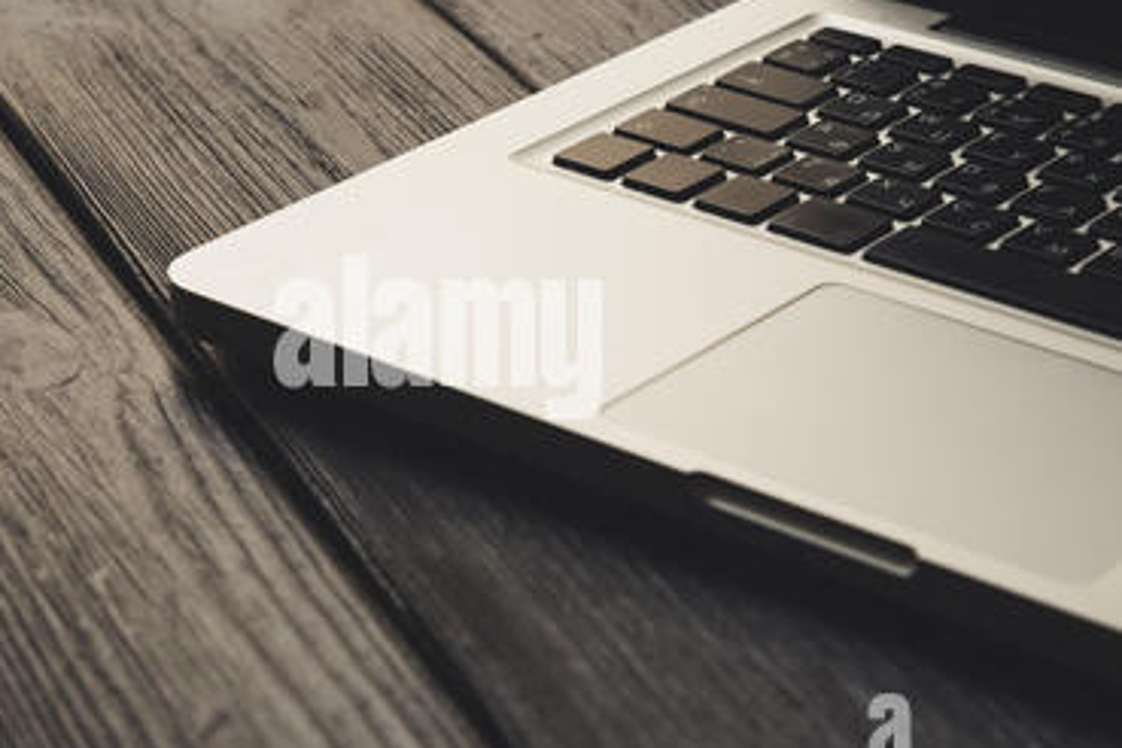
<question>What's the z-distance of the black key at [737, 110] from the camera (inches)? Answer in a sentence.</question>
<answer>The distance from the camera to the black key at [737, 110] comes out to 20.7 in.</answer>
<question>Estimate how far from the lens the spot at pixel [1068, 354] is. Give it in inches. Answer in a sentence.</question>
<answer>The photo places the spot at pixel [1068, 354] at a depth of 18.3 in.</answer>
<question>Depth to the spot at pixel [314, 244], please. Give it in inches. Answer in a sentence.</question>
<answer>The photo places the spot at pixel [314, 244] at a depth of 19.4 in.</answer>
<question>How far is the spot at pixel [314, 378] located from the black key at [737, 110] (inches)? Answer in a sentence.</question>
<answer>The distance of the spot at pixel [314, 378] from the black key at [737, 110] is about 3.9 in.</answer>
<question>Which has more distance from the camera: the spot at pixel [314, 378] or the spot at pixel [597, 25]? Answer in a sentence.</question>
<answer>From the camera's viewpoint, the farther of the spot at pixel [597, 25] and the spot at pixel [314, 378] is the spot at pixel [597, 25].</answer>
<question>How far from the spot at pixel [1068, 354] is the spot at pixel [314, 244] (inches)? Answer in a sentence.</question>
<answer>A string stretched from the spot at pixel [314, 244] to the spot at pixel [1068, 354] would measure 4.7 in.</answer>
